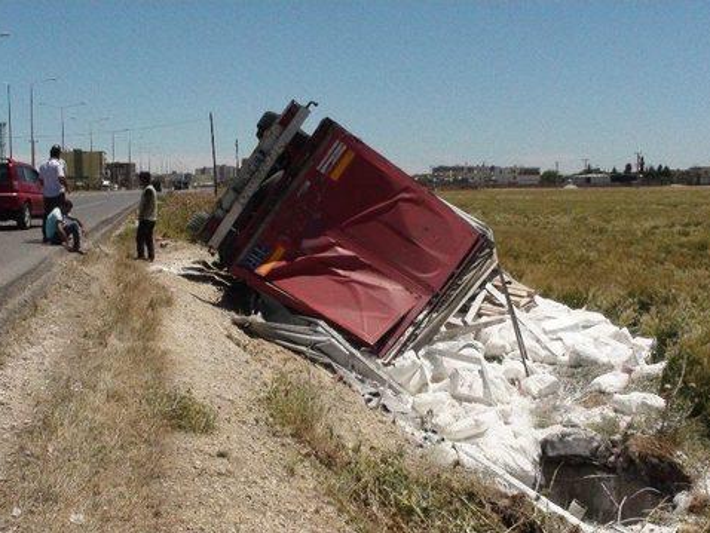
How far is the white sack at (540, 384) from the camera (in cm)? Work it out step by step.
Opposite edges: (521, 386), (559, 386)
Real size ~ 42.1 cm
Size in the image = 559 - 521 = 38 px
Focal length ~ 980 px
Distance from the camera = focal length * real size / size in the image = 980 * 42.1 / 38 = 1085.7 cm
